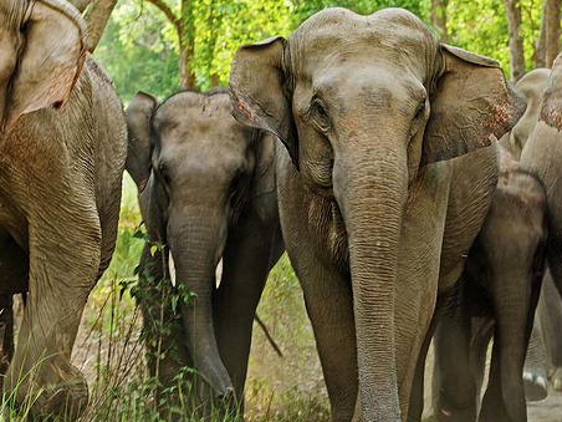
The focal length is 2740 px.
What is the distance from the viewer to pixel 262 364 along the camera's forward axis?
2152cm

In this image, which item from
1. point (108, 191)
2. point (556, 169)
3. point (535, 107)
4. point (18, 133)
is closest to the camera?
point (18, 133)

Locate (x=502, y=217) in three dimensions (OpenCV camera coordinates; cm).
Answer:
(145, 4, 1789)

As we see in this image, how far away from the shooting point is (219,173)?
16073 mm

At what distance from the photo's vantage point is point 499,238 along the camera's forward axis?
17.8 metres

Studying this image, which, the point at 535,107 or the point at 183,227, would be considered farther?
the point at 535,107

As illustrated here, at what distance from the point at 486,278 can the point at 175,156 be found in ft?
9.59

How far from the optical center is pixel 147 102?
18102 millimetres

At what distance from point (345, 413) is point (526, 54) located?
43170 millimetres

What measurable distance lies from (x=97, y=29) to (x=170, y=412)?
6.43 m

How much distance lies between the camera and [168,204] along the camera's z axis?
16.6 m

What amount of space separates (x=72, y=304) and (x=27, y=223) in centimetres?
48

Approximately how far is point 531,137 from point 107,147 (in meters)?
5.96

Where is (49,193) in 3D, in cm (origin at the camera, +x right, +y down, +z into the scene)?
(-112, -8, 1326)

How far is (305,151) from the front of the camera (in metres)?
13.9

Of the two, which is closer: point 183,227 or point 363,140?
point 363,140

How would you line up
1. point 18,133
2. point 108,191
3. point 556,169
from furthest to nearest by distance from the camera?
point 556,169 → point 108,191 → point 18,133

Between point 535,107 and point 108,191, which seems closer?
point 108,191

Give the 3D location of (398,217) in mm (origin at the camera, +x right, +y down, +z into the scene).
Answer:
(563, 30, 13103)

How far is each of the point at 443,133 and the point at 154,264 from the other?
3.05 metres

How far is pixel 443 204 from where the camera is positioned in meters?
15.0

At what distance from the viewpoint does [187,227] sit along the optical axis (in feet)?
51.9

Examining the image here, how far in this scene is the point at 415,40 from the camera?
14057 mm
